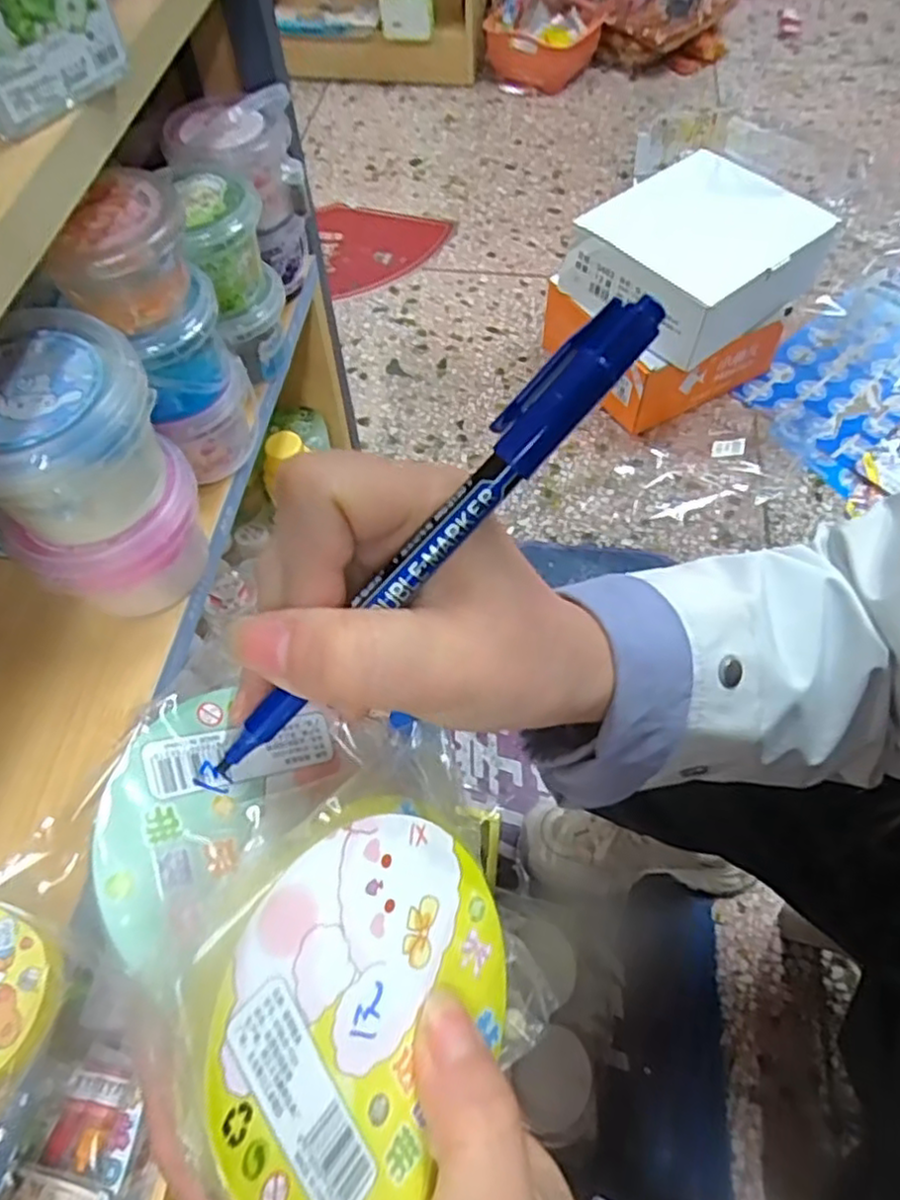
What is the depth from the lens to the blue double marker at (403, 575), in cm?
16.8
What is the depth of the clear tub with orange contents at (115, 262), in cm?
41.2
